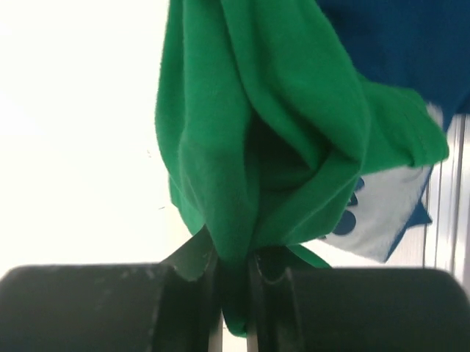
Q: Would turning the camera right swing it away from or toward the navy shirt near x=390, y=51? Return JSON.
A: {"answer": "toward"}
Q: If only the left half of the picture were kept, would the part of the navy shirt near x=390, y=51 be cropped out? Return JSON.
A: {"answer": "yes"}
